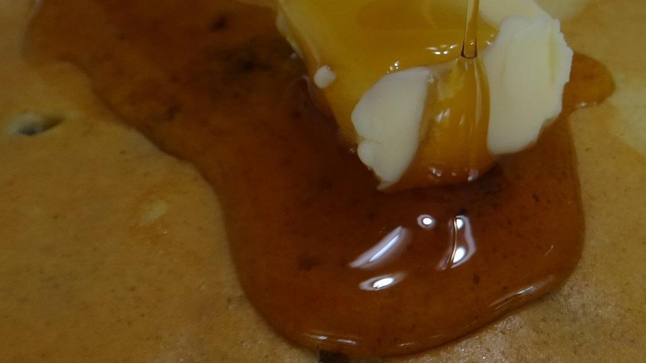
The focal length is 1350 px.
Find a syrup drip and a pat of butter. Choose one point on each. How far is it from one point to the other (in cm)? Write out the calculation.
Syrup drip: pixel (300, 158), depth ~ 14.6 cm
Pat of butter: pixel (418, 38), depth ~ 14.3 cm
Offset across the image ~ 1.8 cm
Depth offset = 14.6 - 14.3 = 0.3 cm
Distance = sqrt(offset across the image**2 + depth offset**2) = sqrt(1.8**2 + 0.3**2) = 1.8 cm
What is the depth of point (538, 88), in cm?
14.4
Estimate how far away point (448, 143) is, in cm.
14.1
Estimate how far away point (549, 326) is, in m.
0.143
